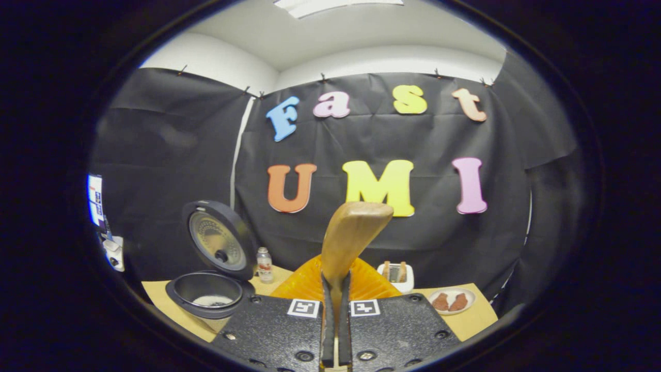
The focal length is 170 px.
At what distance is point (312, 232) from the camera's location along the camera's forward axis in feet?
2.686

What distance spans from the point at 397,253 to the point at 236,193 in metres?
1.045

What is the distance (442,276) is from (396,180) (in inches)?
23.65

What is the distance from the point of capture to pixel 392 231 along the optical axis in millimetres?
694

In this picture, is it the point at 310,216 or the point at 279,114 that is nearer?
the point at 310,216

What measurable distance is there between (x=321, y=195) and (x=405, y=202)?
41.3 centimetres

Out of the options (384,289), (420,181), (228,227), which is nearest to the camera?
(384,289)

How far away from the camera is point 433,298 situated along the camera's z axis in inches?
15.69

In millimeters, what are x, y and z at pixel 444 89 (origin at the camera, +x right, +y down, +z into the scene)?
(721, -718, 680)

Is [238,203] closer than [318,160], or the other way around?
[318,160]

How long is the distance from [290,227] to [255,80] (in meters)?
1.848

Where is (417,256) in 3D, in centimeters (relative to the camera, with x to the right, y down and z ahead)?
(39.2, 34.6, 62.9)

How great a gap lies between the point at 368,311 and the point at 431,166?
80.6cm

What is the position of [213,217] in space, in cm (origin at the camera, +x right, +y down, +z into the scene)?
(-25.3, 6.9, 28.4)

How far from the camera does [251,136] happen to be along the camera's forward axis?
3.421 ft

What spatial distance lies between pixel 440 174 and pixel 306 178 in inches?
26.93

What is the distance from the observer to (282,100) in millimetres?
1023

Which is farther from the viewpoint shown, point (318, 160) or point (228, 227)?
point (318, 160)

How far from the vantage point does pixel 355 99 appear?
0.865 meters

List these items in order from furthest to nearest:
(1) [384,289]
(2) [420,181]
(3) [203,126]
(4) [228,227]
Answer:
(3) [203,126] → (2) [420,181] → (4) [228,227] → (1) [384,289]

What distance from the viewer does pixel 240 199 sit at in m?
0.991

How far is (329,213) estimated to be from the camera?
2.664ft

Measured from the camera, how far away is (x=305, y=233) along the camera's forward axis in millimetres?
831
